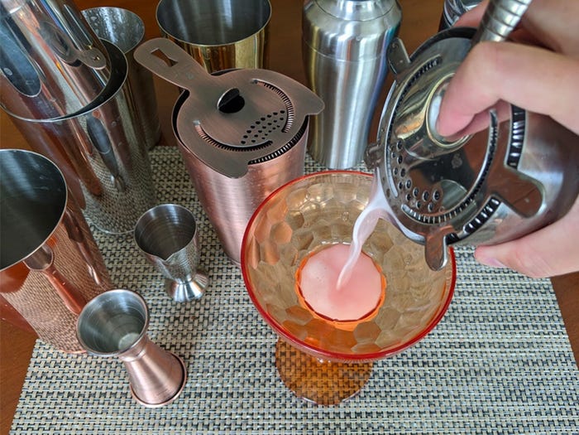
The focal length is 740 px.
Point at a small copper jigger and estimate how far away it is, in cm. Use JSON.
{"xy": [131, 345], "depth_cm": 40.1}
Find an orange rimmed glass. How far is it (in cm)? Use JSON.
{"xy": [311, 333], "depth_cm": 41.4}
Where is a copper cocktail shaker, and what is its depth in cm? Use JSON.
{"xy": [234, 134], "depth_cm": 43.1}
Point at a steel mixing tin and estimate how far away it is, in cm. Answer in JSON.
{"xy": [468, 166], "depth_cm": 32.8}
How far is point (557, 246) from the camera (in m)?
0.331
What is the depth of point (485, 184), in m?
0.318
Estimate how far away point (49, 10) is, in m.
0.418
